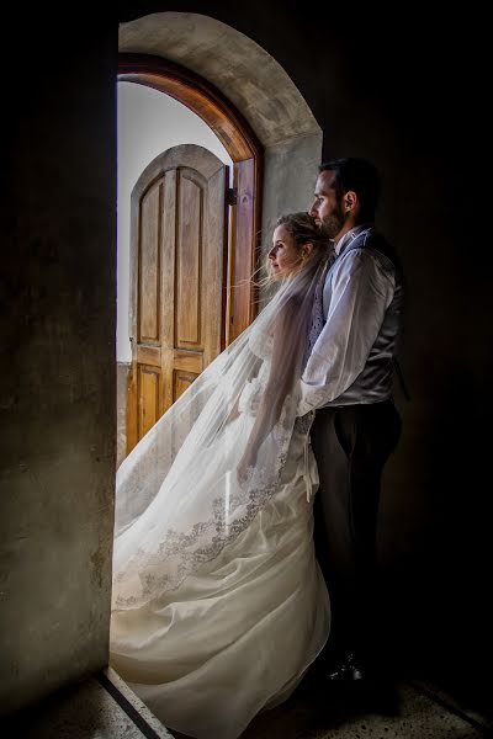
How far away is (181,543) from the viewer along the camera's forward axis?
1.89m

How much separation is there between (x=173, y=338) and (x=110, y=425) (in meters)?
1.81

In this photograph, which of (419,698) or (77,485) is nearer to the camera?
(77,485)

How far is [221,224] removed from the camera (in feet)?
9.80

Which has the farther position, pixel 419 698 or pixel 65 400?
pixel 419 698

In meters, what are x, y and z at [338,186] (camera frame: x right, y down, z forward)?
(0.35, -0.69, 2.07)

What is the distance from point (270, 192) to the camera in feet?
9.37

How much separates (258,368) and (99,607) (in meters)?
1.00

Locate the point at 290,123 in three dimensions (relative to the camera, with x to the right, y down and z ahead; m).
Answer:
(0.21, -1.20, 2.66)

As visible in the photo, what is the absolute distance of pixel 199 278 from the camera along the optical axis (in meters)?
3.17

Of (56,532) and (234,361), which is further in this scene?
(234,361)

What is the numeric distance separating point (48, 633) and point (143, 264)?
2555 millimetres

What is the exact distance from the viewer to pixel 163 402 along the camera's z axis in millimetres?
3502

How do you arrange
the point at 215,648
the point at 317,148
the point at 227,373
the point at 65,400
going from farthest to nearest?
the point at 317,148 → the point at 227,373 → the point at 215,648 → the point at 65,400

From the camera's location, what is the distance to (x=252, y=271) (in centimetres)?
289

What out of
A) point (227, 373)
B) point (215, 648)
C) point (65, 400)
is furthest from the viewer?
point (227, 373)

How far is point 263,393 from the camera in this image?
6.71 feet

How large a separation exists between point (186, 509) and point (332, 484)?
0.54m

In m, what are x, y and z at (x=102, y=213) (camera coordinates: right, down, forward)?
(-0.40, -0.44, 1.54)

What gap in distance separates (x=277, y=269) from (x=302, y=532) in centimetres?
106

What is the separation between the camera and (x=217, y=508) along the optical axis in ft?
6.38

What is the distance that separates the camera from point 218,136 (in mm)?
2889

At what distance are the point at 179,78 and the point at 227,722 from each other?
2.64 metres
